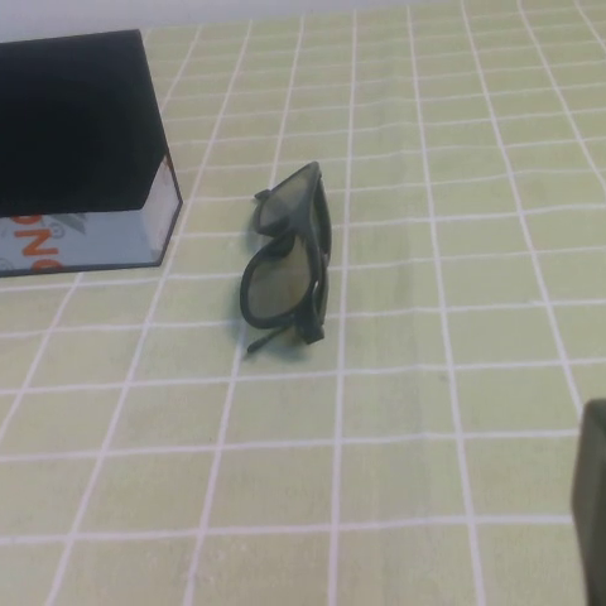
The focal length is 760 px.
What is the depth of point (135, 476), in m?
0.30
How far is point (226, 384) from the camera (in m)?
0.34
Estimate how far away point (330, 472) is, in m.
0.29
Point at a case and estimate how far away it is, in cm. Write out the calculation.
Location: (52, 139)
Edge pixels: (49, 39), (66, 272)
Apparent span = √((66 - 49)² + (272 - 39)²) = 234 px
Real span ≈ 12.1 cm
Distance = focal length × real span / apparent span = 760 × 12.1 / 234 = 39.3 cm
